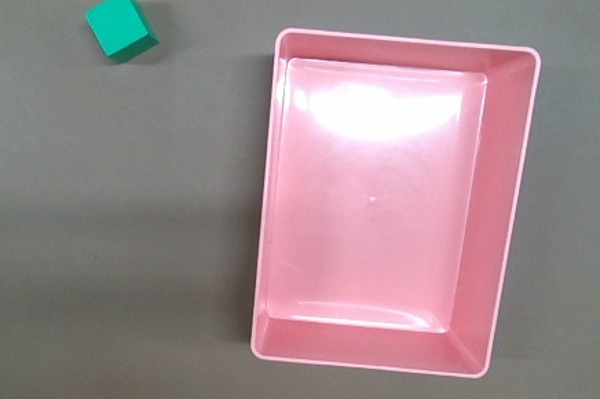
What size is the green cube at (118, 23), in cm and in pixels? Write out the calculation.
Physical span ≈ 6.1 cm
Opposite edges: (106, 1), (137, 56)
Apparent span = sqrt((137 - 106)^2 + (56 - 1)^2) = 63 px
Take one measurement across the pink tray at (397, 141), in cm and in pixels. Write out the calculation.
Physical span ≈ 32.6 cm
Opposite edges: (381, 367), (409, 38)
Apparent span = sqrt((409 - 381)^2 + (367 - 38)^2) = 330 px
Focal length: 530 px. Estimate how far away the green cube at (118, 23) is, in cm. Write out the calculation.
Distance from the camera = focal length * physical span / apparent span = 530 * 6.1 / 63 = 51.3 cm
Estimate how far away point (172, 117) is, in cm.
59.5
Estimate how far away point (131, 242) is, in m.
0.63
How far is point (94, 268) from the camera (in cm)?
63.5
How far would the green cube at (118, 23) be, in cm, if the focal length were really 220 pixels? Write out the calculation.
Distance from the camera = focal length * physical span / apparent span = 220 * 6.1 / 63 = 21.3 cm
